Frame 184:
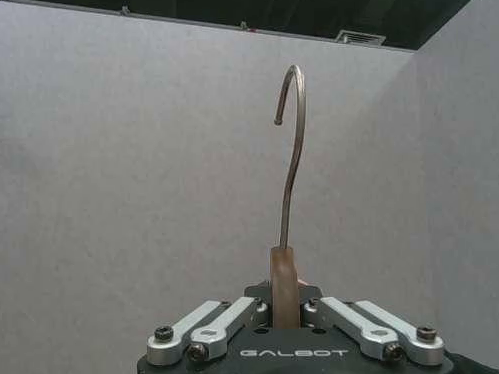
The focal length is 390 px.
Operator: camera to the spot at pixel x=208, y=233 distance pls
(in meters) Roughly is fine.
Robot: 1.4
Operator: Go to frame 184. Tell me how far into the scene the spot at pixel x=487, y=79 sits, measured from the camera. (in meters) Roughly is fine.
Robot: 1.3
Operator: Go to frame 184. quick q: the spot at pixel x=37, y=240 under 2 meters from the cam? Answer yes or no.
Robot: Yes.
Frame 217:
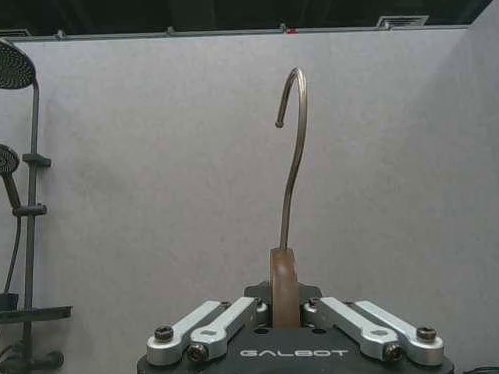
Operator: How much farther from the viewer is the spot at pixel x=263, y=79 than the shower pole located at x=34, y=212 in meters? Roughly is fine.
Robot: 0.2
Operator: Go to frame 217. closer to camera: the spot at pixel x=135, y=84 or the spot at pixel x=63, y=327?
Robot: spot at pixel x=63, y=327
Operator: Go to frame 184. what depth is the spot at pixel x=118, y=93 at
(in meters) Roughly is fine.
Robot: 1.5
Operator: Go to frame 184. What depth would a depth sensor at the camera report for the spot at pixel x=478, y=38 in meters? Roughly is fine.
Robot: 1.4
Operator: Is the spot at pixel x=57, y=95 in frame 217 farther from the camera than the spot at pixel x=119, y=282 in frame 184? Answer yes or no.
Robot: Yes.
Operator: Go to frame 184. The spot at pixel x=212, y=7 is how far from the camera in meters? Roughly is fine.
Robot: 4.3
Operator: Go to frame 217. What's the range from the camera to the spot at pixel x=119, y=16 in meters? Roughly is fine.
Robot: 4.1
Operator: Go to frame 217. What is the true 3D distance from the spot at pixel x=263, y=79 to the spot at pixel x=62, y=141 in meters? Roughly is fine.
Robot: 0.8
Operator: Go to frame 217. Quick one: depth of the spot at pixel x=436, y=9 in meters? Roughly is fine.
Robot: 4.3
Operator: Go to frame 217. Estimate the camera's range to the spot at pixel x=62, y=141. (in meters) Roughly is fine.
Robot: 1.5
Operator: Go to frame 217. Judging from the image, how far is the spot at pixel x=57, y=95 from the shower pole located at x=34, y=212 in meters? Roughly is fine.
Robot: 0.5
